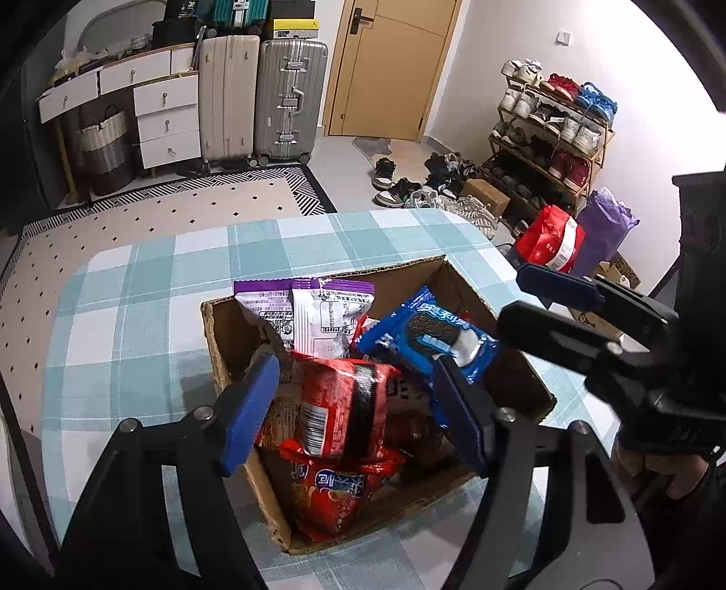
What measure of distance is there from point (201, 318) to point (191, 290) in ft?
0.166

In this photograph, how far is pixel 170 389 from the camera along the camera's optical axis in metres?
0.239

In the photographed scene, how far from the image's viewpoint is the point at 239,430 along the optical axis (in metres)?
0.069

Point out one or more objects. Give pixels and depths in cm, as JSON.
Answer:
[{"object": "shoe rack", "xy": [554, 132], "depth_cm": 120.5}, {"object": "red noodle pack", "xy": [340, 408], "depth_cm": 15.4}, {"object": "red bag", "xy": [551, 238], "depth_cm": 95.5}, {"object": "teal check tablecloth", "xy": [136, 295], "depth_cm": 30.2}, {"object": "door", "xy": [385, 68], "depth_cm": 216.4}, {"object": "patterned rug", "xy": [181, 218], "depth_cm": 128.7}]

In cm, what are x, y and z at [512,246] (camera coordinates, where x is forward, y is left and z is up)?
(112.9, -71.6, 18.1)

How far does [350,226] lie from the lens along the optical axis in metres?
0.491

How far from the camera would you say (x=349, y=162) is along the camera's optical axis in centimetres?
210.3

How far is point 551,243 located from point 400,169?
5.108 ft

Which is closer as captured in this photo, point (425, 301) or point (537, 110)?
point (425, 301)

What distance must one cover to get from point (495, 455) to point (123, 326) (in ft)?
1.313

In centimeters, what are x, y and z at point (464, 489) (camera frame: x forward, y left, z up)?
(22.3, -11.6, -21.8)

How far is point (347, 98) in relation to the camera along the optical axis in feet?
7.615

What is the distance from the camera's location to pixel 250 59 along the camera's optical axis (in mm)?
1138

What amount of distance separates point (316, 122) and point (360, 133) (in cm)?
119.0

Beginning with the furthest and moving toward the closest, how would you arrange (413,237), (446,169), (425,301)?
(446,169), (413,237), (425,301)

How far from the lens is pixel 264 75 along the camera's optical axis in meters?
1.262

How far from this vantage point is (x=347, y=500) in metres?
0.138

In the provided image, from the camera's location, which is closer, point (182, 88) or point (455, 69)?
point (182, 88)
